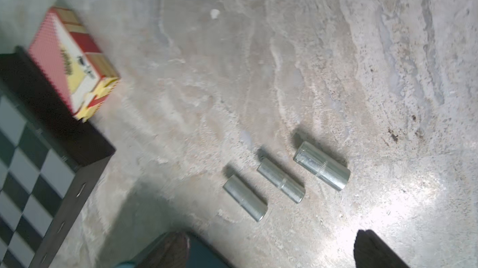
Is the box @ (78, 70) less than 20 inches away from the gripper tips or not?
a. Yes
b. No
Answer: a. Yes
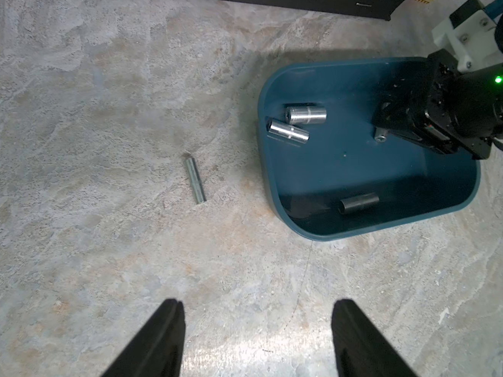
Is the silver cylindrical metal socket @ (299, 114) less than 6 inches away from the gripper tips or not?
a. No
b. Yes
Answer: a. No
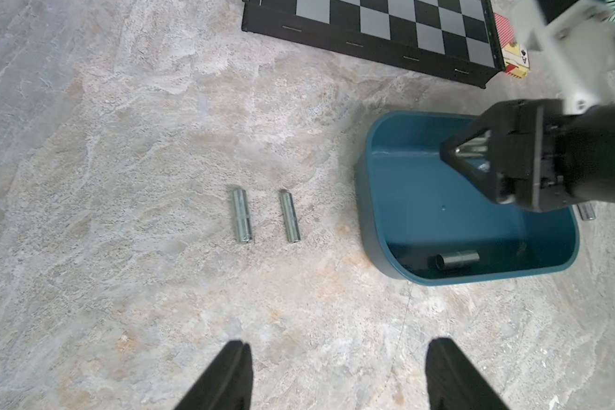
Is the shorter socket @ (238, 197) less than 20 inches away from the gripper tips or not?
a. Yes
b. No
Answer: a. Yes
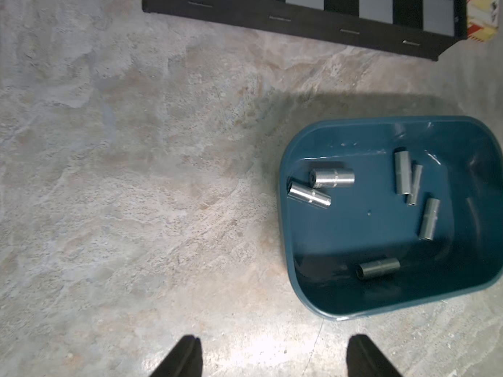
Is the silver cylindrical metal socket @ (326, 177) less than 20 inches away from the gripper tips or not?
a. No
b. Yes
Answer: b. Yes
